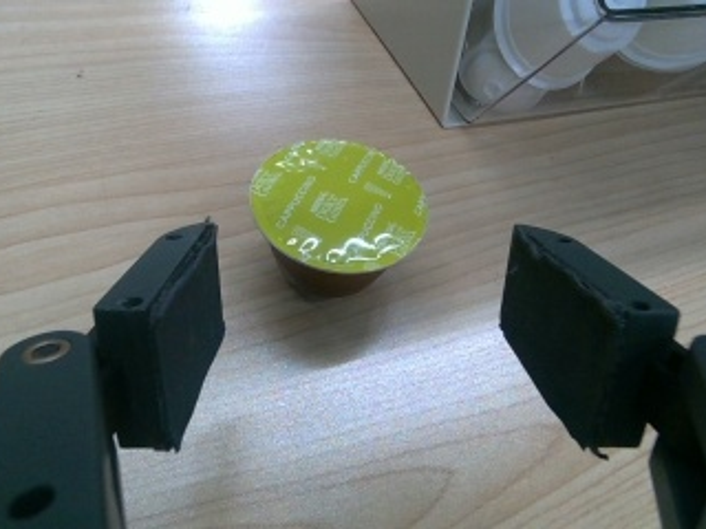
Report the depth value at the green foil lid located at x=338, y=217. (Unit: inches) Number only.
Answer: 5.4
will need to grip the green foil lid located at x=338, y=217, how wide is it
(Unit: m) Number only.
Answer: 0.052
